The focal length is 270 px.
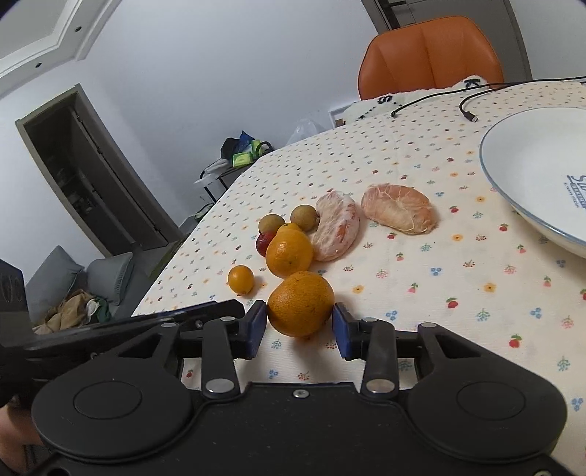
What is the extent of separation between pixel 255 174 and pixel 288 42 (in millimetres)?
1395

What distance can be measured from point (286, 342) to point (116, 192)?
10.112ft

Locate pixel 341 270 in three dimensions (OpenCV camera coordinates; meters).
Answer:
(0.030, 0.021, 0.204)

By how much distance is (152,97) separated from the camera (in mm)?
1825

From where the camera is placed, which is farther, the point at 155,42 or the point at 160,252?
the point at 160,252

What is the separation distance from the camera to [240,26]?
132.4 centimetres

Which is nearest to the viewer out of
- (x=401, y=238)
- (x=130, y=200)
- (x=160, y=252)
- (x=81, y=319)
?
(x=401, y=238)

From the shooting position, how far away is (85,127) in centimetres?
196.6

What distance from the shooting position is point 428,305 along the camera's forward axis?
0.478 feet

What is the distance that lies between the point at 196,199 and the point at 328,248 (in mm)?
2568

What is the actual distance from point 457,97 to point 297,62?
1.403 metres

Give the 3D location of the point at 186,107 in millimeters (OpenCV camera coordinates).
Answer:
(-906, -1067, 1839)

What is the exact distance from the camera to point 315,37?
1293 millimetres

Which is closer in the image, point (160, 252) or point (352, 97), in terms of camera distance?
point (352, 97)

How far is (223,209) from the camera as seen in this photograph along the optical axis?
1.419 ft

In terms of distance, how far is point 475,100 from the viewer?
330 millimetres

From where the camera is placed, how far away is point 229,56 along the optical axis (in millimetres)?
1493

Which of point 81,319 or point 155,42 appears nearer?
point 81,319

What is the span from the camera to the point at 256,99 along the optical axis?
1.680 metres

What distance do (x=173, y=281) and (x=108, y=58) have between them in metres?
2.654

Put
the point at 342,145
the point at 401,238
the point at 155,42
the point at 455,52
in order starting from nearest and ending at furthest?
the point at 401,238 → the point at 342,145 → the point at 455,52 → the point at 155,42

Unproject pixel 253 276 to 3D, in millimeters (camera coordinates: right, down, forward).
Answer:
(-42, 30, 236)

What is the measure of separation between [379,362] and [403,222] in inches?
5.85
